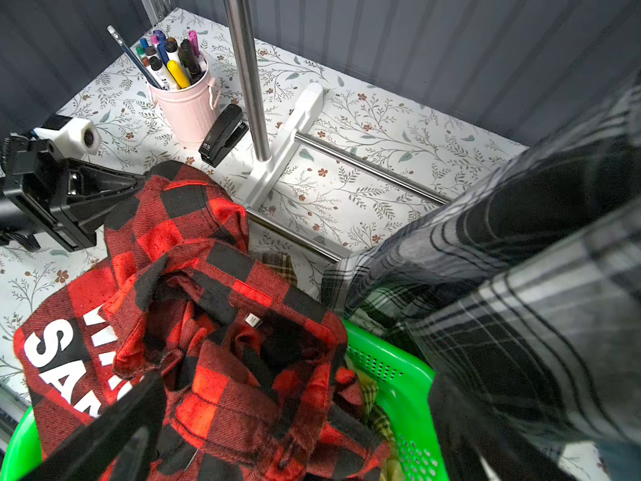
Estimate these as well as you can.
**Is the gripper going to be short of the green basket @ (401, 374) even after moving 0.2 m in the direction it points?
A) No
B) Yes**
A

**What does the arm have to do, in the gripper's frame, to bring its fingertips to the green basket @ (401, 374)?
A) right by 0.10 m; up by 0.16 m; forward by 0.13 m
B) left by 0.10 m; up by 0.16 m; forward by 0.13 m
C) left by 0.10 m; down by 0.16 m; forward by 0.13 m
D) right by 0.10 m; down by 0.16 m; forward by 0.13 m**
D

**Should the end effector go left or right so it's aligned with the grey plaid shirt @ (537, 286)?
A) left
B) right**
B

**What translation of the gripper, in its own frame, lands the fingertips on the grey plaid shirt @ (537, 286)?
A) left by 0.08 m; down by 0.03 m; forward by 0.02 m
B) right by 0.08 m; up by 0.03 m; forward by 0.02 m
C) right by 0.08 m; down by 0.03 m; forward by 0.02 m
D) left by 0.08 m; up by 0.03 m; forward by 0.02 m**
B

